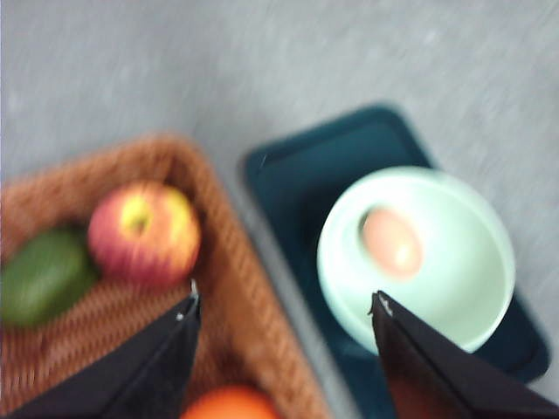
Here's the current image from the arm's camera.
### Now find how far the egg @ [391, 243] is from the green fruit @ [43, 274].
Looks like 26 cm.

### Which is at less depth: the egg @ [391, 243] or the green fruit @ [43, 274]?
The green fruit is nearer the lens.

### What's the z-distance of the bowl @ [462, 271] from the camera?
That's 32 cm.

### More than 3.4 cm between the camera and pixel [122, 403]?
Yes

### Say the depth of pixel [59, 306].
Estimated at 28 cm.

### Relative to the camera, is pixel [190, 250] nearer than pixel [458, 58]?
Yes

